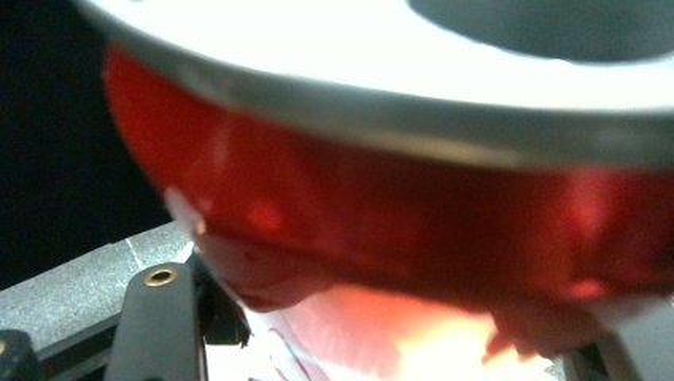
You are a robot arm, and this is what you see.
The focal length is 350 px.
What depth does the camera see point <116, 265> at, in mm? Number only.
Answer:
1212
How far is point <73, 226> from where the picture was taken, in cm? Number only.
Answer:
105.8
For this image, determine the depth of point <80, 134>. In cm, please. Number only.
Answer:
93.9
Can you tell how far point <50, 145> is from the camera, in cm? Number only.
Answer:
91.5
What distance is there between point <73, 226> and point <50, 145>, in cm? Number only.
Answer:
27.6
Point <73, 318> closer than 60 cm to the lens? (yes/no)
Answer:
no
